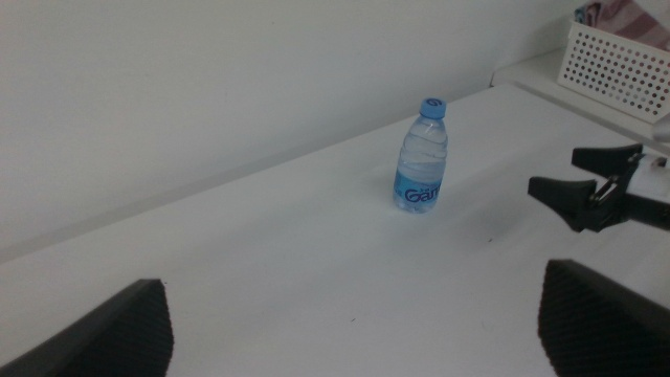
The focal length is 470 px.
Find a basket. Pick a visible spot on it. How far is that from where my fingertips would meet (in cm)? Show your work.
Where the fingertips would meet: pixel (351, 312), depth ≈ 11.9 cm
Basket: pixel (615, 69), depth ≈ 91.5 cm
Forward = object depth − fingertip depth = 91.5 − 11.9 = 79.6 cm
Right of the fingertips ≈ 53.4 cm
Down from the fingertips ≈ -26.0 cm
Distance = √(forward² + right² + down²) = √(79.6² + 53.4² + (-26.0)²) = 99.3 cm
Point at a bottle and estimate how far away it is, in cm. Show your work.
Pixel: (422, 160)
Opposite edges: (412, 212), (434, 99)
Size in pixels = √((434 − 412)² + (212 − 99)²) = 115 px
Real size ≈ 15.6 cm
Distance from the camera = focal length × real size ÷ size in pixels = 470 × 15.6 ÷ 115 = 63.8 cm
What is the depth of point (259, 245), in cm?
59.4
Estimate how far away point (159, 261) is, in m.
0.56
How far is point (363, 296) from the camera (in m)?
0.54
